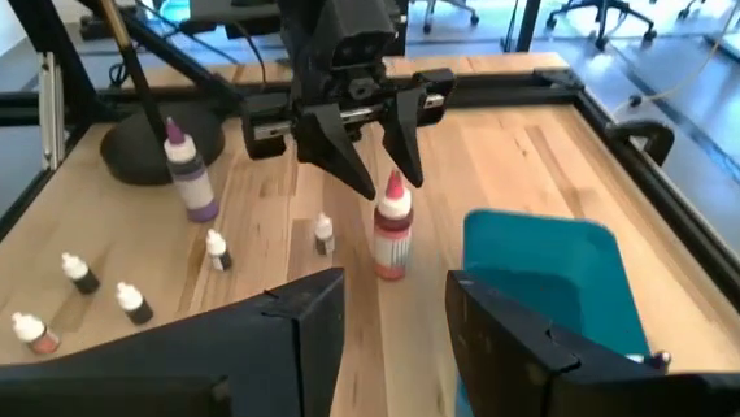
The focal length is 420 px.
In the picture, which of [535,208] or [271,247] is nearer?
[271,247]

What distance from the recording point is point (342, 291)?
0.323 feet

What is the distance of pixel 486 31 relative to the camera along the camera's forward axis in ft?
9.713

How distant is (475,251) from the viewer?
391 mm

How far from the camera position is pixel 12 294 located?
1.294 feet

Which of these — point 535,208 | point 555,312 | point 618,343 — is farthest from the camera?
point 535,208

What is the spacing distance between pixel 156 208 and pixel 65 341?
0.171m

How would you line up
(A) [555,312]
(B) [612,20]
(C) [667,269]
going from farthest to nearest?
(B) [612,20], (C) [667,269], (A) [555,312]

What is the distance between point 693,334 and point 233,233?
442 mm

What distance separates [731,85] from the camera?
240.3 centimetres

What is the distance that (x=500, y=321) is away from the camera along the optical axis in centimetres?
7.6

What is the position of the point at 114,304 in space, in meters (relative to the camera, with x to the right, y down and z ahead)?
(-0.239, 0.090, 0.386)

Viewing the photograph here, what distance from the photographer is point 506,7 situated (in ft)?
10.806

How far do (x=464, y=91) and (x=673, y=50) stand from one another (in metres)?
2.881

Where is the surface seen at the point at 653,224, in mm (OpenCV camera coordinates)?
(305, 17, 458)

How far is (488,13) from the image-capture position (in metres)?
3.194

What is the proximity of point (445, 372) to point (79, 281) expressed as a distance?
1.120 ft

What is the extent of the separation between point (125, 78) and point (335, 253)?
528 millimetres

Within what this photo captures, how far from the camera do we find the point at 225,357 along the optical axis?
0.161 feet

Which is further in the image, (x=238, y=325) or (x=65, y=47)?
(x=65, y=47)

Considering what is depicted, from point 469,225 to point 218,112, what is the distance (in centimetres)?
41.9

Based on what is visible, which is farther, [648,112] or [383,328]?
[648,112]

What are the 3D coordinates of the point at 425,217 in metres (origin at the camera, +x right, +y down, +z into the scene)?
(0.061, 0.010, 0.470)
